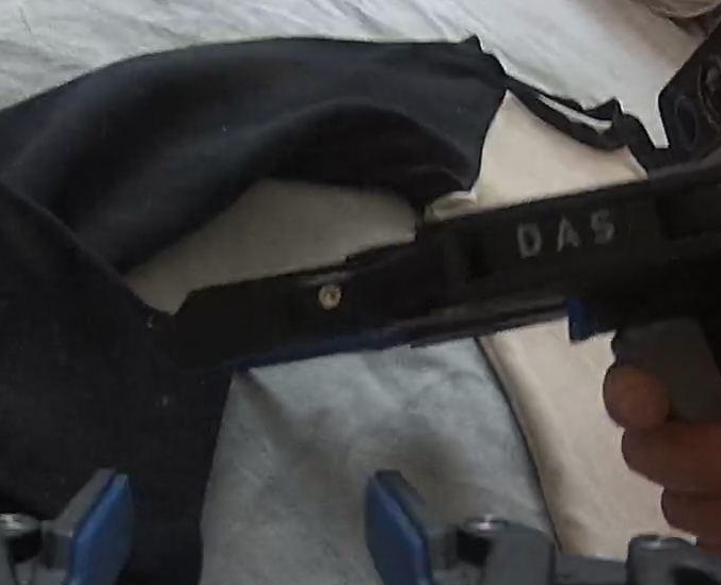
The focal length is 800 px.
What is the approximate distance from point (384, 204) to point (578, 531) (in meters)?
0.16

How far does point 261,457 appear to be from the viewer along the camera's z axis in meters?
0.22

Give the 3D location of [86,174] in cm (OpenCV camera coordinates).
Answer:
(-8.6, -3.8, 24.0)

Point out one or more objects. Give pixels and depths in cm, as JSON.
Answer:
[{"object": "black garment", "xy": [39, 282], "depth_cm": 19.4}]

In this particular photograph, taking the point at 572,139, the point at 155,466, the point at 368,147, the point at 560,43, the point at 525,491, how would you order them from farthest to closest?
1. the point at 560,43
2. the point at 572,139
3. the point at 368,147
4. the point at 525,491
5. the point at 155,466

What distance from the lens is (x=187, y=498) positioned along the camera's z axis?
0.19 meters

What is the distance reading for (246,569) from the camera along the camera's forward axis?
194 mm

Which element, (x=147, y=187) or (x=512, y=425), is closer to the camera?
(x=147, y=187)

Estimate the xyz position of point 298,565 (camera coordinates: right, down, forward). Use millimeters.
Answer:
(-15, 73, 204)

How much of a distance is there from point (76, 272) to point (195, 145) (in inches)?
3.92

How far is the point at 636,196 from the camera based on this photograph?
0.16m

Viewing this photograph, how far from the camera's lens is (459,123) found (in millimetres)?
424

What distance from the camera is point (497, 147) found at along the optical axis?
17.79 inches

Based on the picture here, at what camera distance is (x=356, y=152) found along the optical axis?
0.34 m

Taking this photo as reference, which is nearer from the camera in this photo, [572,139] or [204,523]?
[204,523]

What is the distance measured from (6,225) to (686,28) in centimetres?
126.7

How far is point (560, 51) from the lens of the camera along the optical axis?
691 mm

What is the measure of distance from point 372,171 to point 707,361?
0.616 feet
